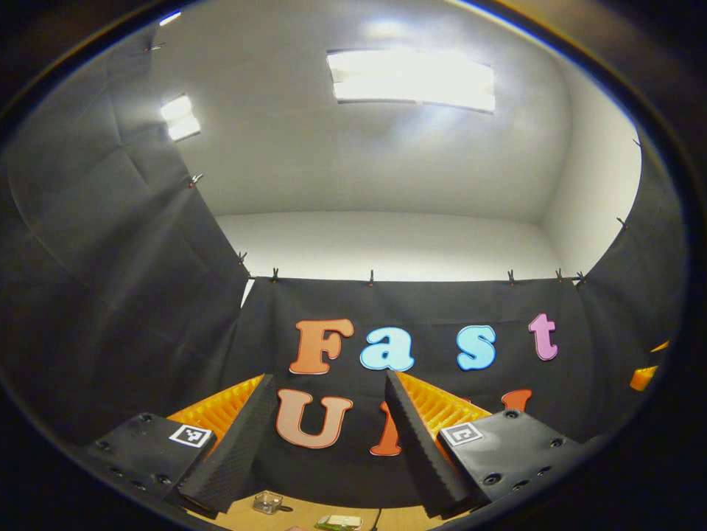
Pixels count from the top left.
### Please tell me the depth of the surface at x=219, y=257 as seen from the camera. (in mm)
877

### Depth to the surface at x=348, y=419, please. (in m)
0.655

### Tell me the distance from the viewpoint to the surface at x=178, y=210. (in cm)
62.0

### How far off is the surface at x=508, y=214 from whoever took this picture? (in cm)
209.8

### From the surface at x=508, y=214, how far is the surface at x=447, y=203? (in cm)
75.9

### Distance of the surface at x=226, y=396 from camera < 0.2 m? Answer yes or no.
Yes.

